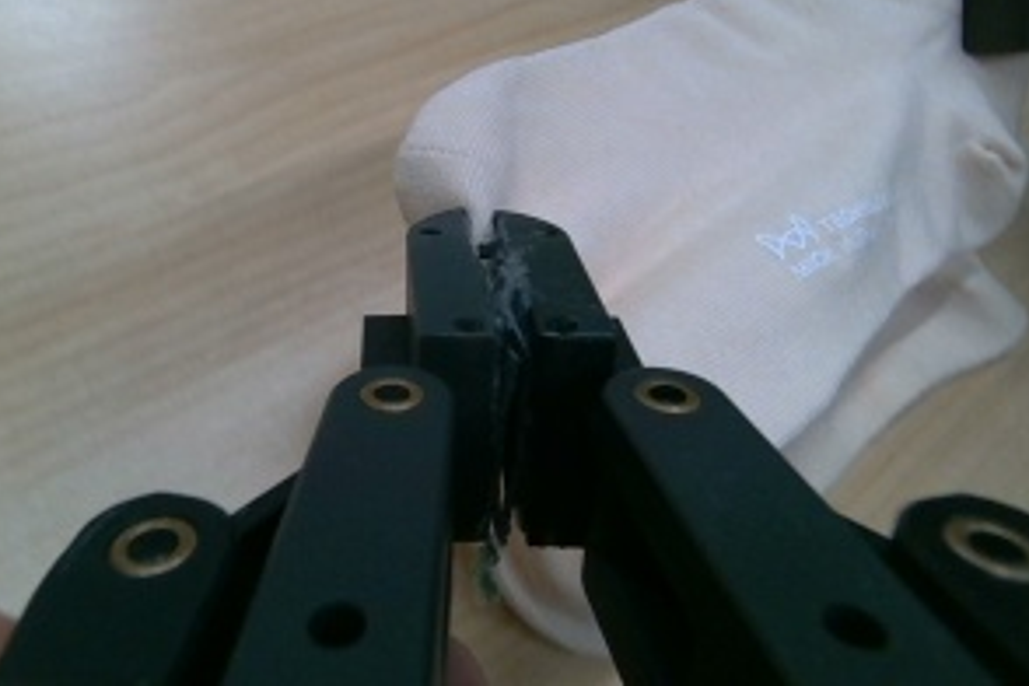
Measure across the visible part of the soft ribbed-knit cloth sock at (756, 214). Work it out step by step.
Actual size ≈ 10.8 cm
Opposite edges: (665, 10), (859, 444)
Size in pixels = √((859 - 665)² + (444 - 10)²) = 475 px
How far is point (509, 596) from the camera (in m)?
0.12
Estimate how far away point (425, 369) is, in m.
0.08
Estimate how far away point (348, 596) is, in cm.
5.0
